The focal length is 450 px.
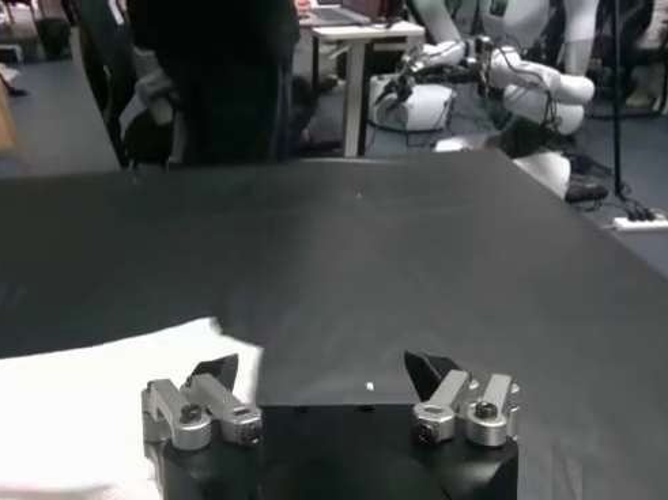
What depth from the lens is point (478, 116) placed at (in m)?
3.172

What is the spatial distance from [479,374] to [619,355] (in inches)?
4.60

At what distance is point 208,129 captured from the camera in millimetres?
1032

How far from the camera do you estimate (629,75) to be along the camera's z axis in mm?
3401

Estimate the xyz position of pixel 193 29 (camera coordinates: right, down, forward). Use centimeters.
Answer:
(-28.0, -44.1, 87.8)

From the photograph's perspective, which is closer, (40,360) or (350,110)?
(40,360)

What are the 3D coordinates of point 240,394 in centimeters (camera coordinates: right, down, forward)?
(-6.7, 10.3, 31.1)

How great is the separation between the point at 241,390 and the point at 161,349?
0.076 m

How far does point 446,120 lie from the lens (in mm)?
2909

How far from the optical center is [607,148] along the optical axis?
9.021 ft

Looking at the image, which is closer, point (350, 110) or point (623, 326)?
point (623, 326)

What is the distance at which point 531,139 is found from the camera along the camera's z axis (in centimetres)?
199.1

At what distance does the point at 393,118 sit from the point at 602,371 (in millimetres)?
2628

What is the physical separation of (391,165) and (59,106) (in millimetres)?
3373

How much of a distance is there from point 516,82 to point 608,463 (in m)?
1.351

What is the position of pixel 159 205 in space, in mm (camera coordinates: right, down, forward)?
(-205, -52, 513)

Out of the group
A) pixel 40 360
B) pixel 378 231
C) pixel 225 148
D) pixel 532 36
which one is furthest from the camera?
pixel 532 36

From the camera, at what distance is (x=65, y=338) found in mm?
344

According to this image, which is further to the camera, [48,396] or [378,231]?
[378,231]

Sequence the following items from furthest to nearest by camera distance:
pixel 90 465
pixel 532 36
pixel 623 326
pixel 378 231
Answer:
pixel 532 36
pixel 378 231
pixel 623 326
pixel 90 465

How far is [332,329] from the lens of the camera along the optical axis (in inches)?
14.52

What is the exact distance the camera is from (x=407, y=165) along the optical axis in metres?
0.621

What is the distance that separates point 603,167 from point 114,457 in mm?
2742
